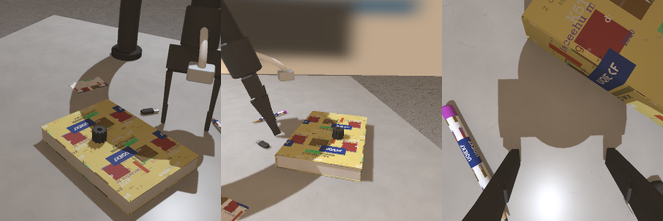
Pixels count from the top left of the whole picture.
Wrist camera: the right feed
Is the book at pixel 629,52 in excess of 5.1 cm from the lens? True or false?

true

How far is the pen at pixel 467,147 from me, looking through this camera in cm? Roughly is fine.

12

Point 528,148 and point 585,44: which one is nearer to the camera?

point 585,44

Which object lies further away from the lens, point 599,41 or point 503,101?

point 503,101

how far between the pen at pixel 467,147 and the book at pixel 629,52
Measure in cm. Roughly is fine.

16

